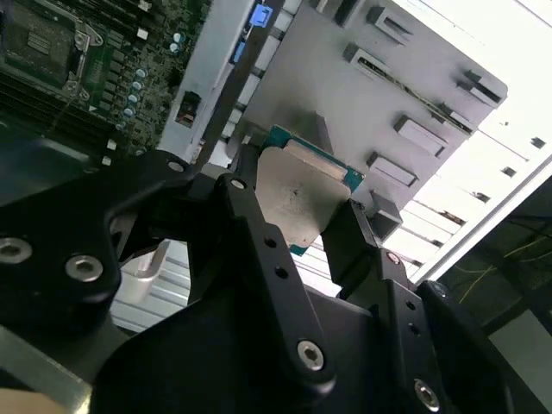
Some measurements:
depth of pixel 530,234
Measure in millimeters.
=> approximately 1409 mm
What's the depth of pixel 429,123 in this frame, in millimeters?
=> approximately 353 mm
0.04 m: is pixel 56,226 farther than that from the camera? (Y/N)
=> Y
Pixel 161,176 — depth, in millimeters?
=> approximately 97 mm
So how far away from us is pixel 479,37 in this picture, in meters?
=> approximately 0.312 m
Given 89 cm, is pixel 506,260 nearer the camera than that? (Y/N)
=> N
